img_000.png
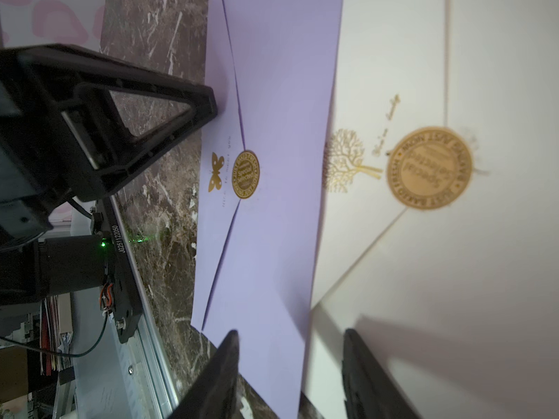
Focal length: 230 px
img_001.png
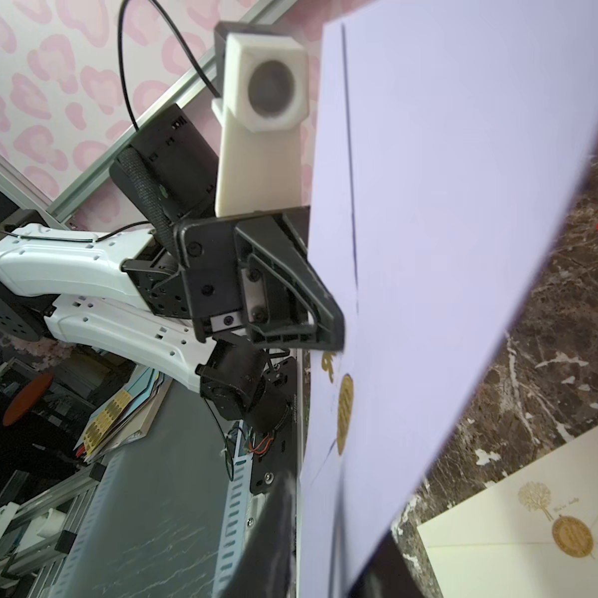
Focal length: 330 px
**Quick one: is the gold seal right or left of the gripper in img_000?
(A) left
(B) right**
B

